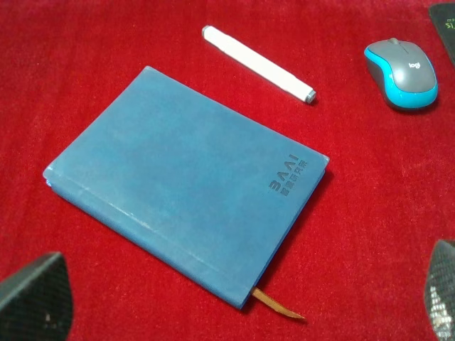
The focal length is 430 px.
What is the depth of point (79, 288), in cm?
35.0
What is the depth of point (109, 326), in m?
0.335
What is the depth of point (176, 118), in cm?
41.8
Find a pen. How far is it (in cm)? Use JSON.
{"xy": [257, 64], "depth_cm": 46.8}
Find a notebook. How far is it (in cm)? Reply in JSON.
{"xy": [188, 181], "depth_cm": 38.2}
